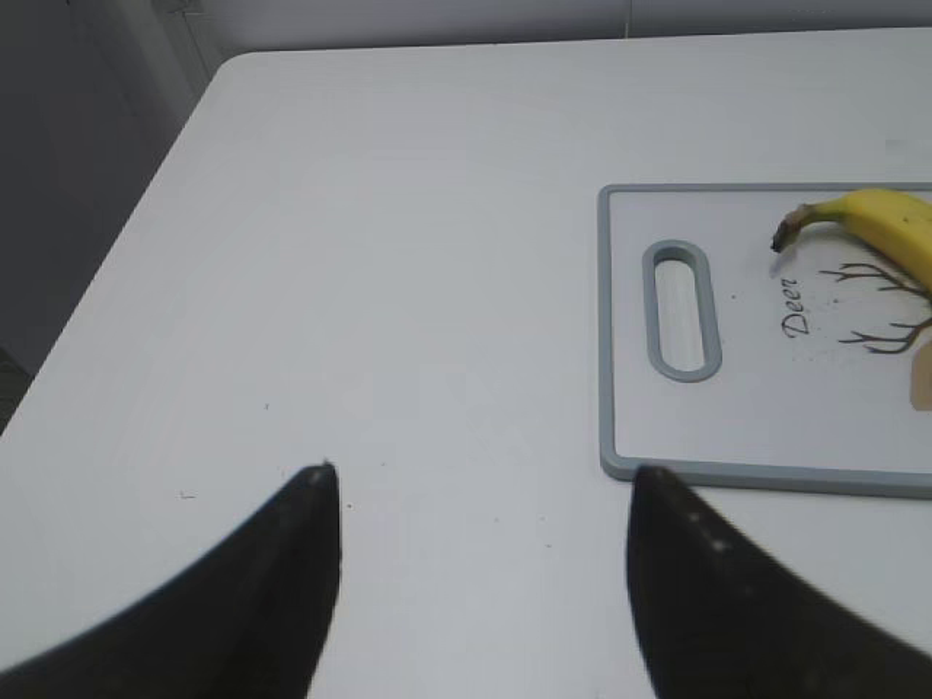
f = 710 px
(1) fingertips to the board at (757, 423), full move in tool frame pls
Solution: 14.7 centimetres right, 10.7 centimetres down, 23.4 centimetres forward
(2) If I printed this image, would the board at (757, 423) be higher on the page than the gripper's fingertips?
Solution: yes
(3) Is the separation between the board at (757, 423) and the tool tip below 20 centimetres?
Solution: no
